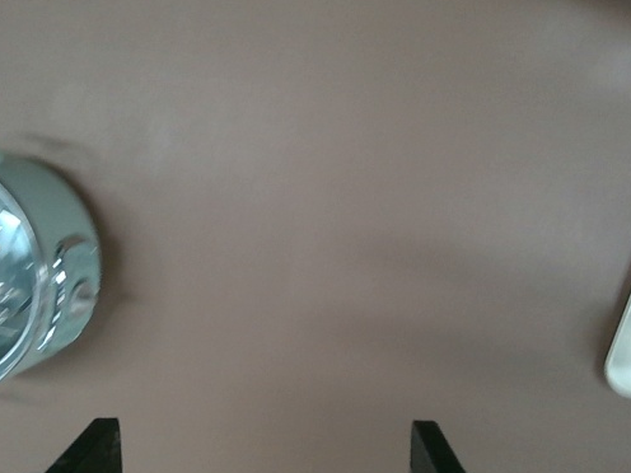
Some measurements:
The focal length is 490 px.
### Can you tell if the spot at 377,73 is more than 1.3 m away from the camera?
No.

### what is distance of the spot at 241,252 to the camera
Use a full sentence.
The camera sees the spot at 241,252 at a depth of 0.572 m.

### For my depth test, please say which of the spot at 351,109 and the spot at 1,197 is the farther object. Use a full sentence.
When the spot at 351,109 and the spot at 1,197 are compared by camera distance, the farther is the spot at 351,109.

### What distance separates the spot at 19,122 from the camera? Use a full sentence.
The distance from the camera to the spot at 19,122 is 0.558 m.

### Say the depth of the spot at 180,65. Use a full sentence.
From the look of it, the spot at 180,65 is 0.555 m from the camera.

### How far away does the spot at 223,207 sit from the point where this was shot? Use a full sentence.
The estimated depth of the spot at 223,207 from the camera is 0.567 m.

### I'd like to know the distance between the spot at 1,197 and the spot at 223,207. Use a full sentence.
The distance separating the spot at 1,197 and the spot at 223,207 is roughly 0.222 m.

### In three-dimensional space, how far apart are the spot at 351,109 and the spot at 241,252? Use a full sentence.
From the spot at 351,109 to the spot at 241,252 it is 0.204 m.

